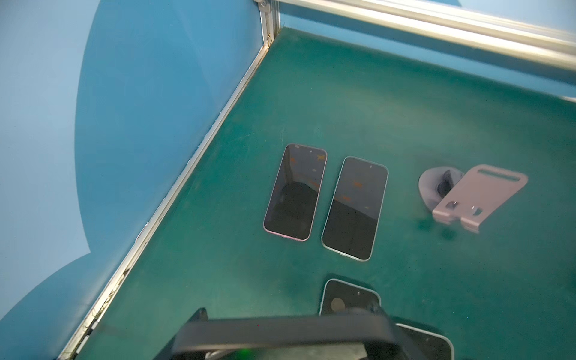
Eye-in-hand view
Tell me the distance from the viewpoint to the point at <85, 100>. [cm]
21.1 cm.
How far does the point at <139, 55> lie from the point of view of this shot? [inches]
9.6 in.
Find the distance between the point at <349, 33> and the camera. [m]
0.420 m.
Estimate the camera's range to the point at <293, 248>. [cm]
29.1 cm.
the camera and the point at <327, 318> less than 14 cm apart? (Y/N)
Y.
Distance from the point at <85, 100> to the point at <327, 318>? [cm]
29.6 cm.
